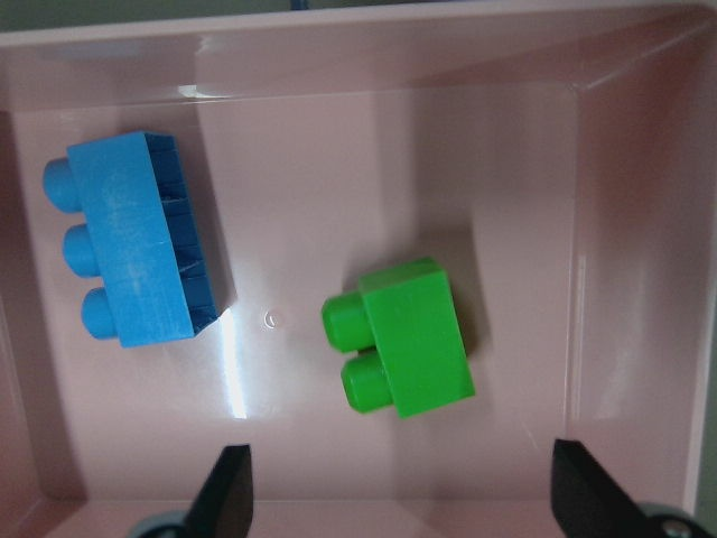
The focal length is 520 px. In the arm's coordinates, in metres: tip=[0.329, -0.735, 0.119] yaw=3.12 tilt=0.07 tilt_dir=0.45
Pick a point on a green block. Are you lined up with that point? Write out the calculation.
Green block: at (399, 319)
Going straight down, the gripper lands at: (397, 369)
Error right in the image ~ 0.001 m
Error up in the image ~ 0.024 m
Image right, in the arm's axes = (cos(yaw), sin(yaw)) = (cos(3.12), sin(3.12)) = (-1.000, 0.022)
Image up, in the arm's axes = (-sin(yaw), cos(yaw)) = (-0.022, -1.000)
Move = error right * image right + error up * image up = 0.001 * (-1.000, 0.022) + 0.024 * (-0.022, -1.000) = (-0.002, -0.024) m
Target = tip + move = (0.329, -0.735) + (-0.002, -0.024) = (0.327, -0.759) m
Length of the move = sqrt((-0.002)**2 + (-0.024)**2) = 0.024 m
Lined up (within 0.02 m)? 0.024 >= 0.02, so no
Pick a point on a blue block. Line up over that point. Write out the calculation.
Blue block: at (138, 241)
Going straight down, the gripper lands at: (397, 369)
Error right in the image ~ -0.115 m
Error up in the image ~ 0.063 m
Image right, in the arm's axes = (cos(yaw), sin(yaw)) = (cos(3.12), sin(3.12)) = (-1.000, 0.022)
Image up, in the arm's axes = (-sin(yaw), cos(yaw)) = (-0.022, -1.000)
Move = error right * image right + error up * image up = -0.115 * (-1.000, 0.022) + 0.063 * (-0.022, -1.000) = (0.114, -0.066) m
Target = tip + move = (0.329, -0.735) + (0.114, -0.066) = (0.443, -0.801) m
Length of the move = sqrt(0.114**2 + (-0.066)**2) = 0.132 m
Already lined up (within 0.02 m)? 0.132 >= 0.02, so no
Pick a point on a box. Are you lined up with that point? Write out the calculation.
Box: at (523, 145)
Going straight down, the gripper lands at: (397, 369)
Error right in the image ~ 0.062 m
Error up in the image ~ 0.101 m
Image right, in the arm's axes = (cos(yaw), sin(yaw)) = (cos(3.12), sin(3.12)) = (-1.000, 0.022)
Image up, in the arm's axes = (-sin(yaw), cos(yaw)) = (-0.022, -1.000)
Move = error right * image right + error up * image up = 0.062 * (-1.000, 0.022) + 0.101 * (-0.022, -1.000) = (-0.064, -0.100) m
Target = tip + move = (0.329, -0.735) + (-0.064, -0.100) = (0.265, -0.835) m
Length of the move = sqrt((-0.064)**2 + (-0.100)**2) = 0.119 m
Lined up (within 0.02 m)? 0.119 >= 0.02, so no
